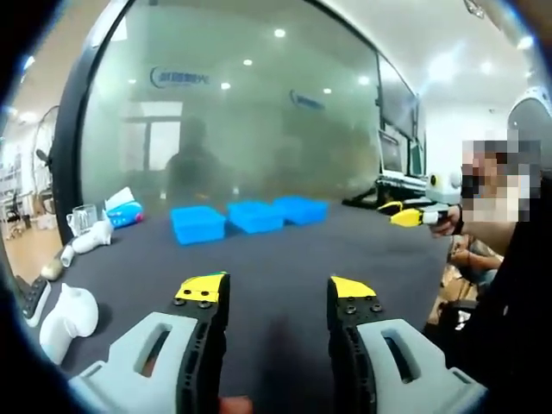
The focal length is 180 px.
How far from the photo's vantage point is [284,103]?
784 mm

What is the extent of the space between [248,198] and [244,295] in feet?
1.746

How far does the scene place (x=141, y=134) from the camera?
0.482 metres

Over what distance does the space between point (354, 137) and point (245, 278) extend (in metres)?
1.103

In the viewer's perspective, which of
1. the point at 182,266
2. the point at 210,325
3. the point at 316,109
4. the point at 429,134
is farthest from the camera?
the point at 429,134

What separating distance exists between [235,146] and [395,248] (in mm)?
659

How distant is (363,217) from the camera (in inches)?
27.16

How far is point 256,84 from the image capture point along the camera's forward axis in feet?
2.286

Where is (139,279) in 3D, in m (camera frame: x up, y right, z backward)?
(-0.143, -0.270, -0.245)

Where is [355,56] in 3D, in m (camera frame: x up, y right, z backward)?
(1.192, 0.600, -1.034)

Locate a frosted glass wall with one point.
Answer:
(250, 112)

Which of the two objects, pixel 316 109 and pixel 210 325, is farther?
pixel 316 109

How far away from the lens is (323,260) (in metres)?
0.363

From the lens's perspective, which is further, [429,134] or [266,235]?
[429,134]

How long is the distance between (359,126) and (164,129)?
3.761 ft

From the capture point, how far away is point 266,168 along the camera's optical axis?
0.775m

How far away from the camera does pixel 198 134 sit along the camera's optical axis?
0.606 meters

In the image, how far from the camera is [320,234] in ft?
1.733
